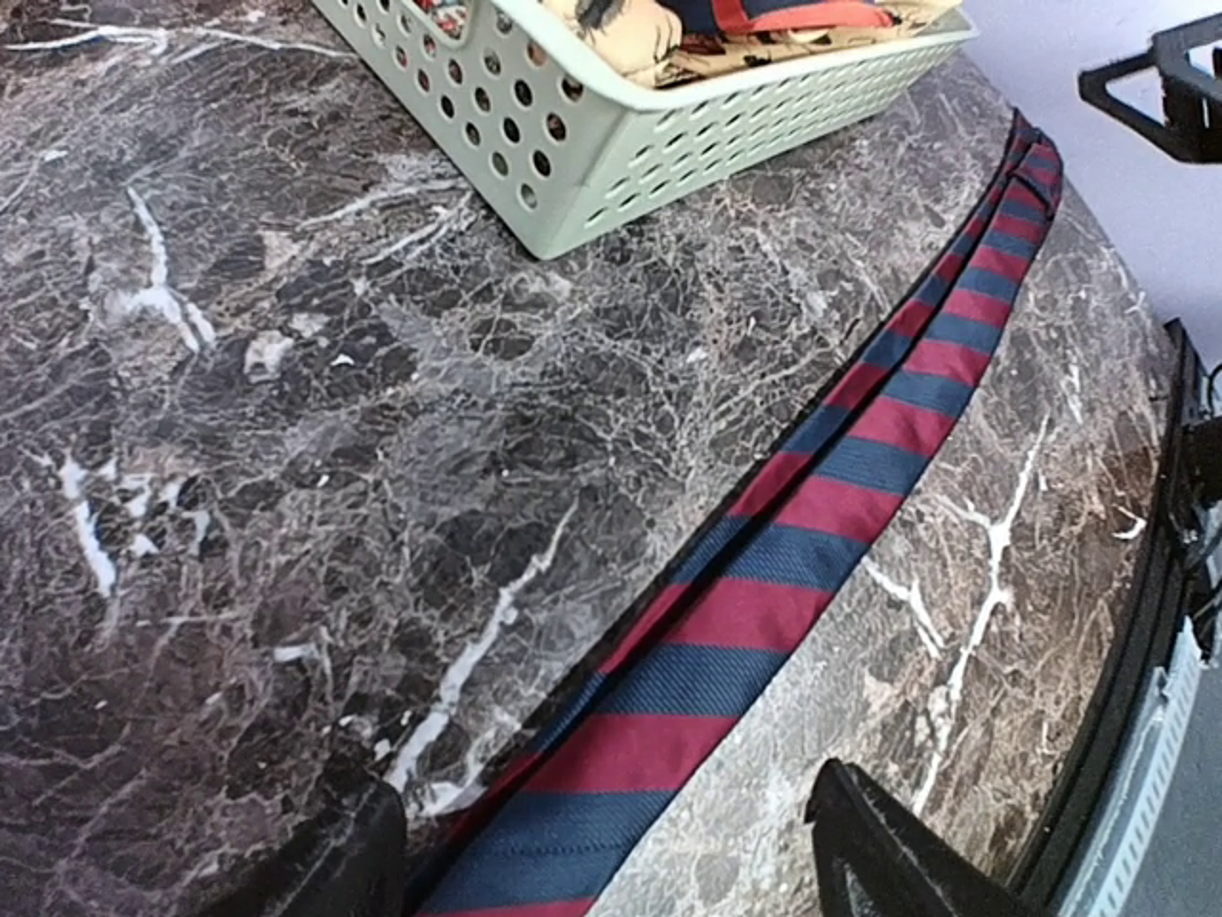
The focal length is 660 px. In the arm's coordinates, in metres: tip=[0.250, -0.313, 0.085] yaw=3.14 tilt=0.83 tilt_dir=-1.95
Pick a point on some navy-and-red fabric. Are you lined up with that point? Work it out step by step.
Navy-and-red fabric: at (548, 835)
Going straight down, the gripper lands at: (502, 759)
Gap right in the picture ~ 0.008 m
Gap up in the picture ~ -0.018 m
Picture right, in the arm's axes = (cos(yaw), sin(yaw)) = (cos(3.14), sin(3.14)) = (-1.000, 0.002)
Picture up, in the arm's axes = (-sin(yaw), cos(yaw)) = (-0.002, -1.000)
Move = gap right * picture right + gap up * picture up = 0.008 * (-1.000, 0.002) + (-0.018) * (-0.002, -1.000) = (-0.008, 0.018) m
Target = tip + move = (0.250, -0.313) + (-0.008, 0.018) = (0.242, -0.295) m
Distance to move = sqrt((-0.008)**2 + 0.018**2) = 0.01970 m
Lined up (within 0.02 m)? 0.01970 < 0.02, so yes
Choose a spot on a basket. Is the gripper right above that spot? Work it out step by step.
Basket: at (569, 148)
Going straight down, the gripper lands at: (502, 759)
Gap right in the picture ~ -0.001 m
Gap up in the picture ~ 0.149 m
Picture right, in the arm's axes = (cos(yaw), sin(yaw)) = (cos(3.14), sin(3.14)) = (-1.000, 0.002)
Picture up, in the arm's axes = (-sin(yaw), cos(yaw)) = (-0.002, -1.000)
Move = gap right * picture right + gap up * picture up = -0.001 * (-1.000, 0.002) + 0.149 * (-0.002, -1.000) = (0.001, -0.149) m
Target = tip + move = (0.250, -0.313) + (0.001, -0.149) = (0.251, -0.462) m
Distance to move = sqrt(0.001**2 + (-0.149)**2) = 0.149 m
Lined up (within 0.02 m)? 0.149 >= 0.02, so no
